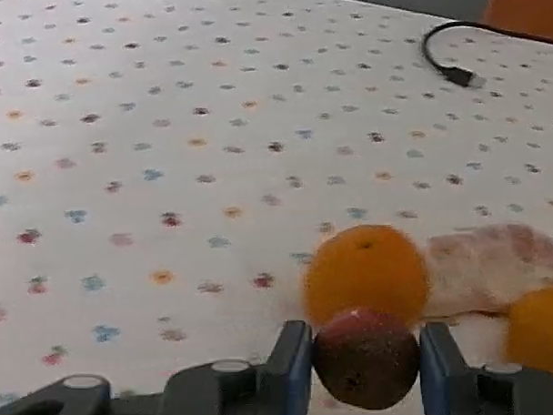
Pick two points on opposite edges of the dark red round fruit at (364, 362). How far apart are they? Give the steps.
Actual size: about 2.2 cm
Opposite edges: (360, 407), (371, 309)
Apparent size = sqrt((371 - 360)^2 + (407 - 309)^2) = 99 px
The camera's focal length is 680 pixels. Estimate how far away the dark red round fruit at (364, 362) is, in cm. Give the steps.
Distance = focal length * actual size / apparent size = 680 * 2.2 / 99 = 15.1 cm
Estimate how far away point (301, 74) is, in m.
0.385
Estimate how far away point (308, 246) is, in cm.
26.4
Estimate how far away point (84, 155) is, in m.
0.272
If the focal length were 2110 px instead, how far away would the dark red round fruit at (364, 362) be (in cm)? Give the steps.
Distance = focal length * actual size / apparent size = 2110 * 2.2 / 99 = 46.9 cm
